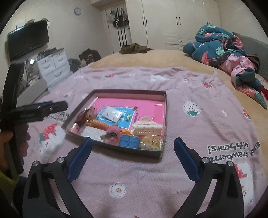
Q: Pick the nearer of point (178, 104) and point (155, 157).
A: point (155, 157)
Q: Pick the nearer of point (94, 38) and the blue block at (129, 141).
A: the blue block at (129, 141)
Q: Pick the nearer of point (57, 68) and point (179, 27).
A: point (57, 68)
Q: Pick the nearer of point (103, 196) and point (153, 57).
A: point (103, 196)
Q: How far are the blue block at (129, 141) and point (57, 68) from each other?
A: 161.8 centimeters
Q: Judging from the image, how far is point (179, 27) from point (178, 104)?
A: 248.3 centimeters
